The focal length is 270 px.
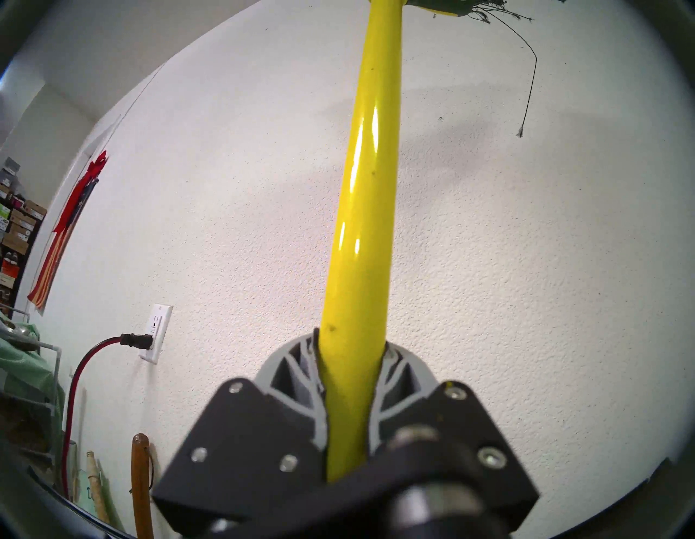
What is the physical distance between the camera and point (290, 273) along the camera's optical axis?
0.397 m

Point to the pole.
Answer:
(372, 169)

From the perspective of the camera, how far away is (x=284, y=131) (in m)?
0.552

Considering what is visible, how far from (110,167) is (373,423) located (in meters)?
1.648

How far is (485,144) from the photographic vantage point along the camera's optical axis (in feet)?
1.145

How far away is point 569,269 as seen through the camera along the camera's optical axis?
0.253 metres

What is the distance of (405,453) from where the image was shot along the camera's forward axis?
0.052 meters

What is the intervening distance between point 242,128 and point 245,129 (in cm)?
1.6

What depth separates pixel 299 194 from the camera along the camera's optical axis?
0.456 meters

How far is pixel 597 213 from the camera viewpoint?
0.257 metres

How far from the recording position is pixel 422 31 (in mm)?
515

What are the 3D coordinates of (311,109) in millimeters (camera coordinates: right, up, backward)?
(-70, 334, -546)

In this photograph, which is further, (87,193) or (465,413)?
(87,193)

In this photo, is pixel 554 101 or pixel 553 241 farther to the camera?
pixel 554 101

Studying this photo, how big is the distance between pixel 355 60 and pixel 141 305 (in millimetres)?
736

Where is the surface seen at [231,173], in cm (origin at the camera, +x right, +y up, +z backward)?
(-25.2, 20.5, -57.4)

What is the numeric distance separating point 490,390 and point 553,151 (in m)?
0.309

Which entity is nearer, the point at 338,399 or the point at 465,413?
the point at 465,413
